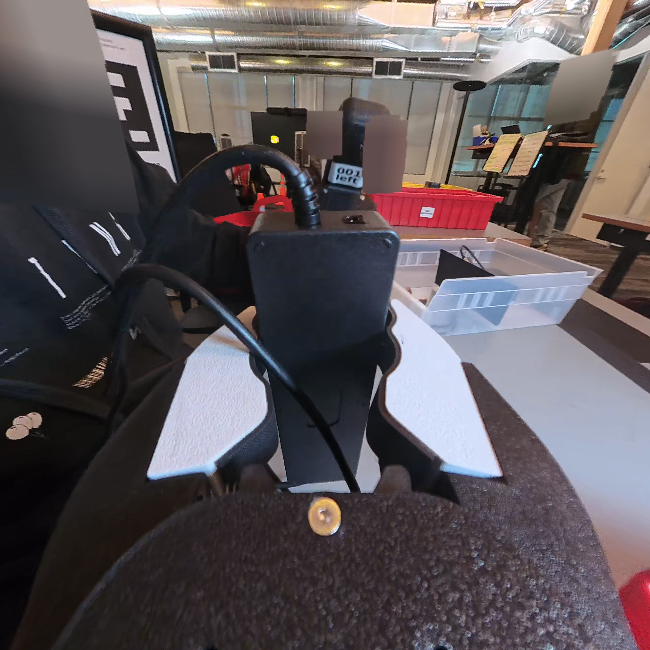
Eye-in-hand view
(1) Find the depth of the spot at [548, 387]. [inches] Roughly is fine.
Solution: 13 inches
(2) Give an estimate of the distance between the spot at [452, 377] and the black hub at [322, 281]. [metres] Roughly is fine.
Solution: 0.05 metres
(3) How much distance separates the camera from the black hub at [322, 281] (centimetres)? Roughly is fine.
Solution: 9 centimetres
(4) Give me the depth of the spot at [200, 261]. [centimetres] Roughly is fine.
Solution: 44 centimetres
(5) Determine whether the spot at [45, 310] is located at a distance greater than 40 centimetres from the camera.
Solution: no
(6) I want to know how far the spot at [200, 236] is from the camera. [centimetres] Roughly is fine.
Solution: 43 centimetres
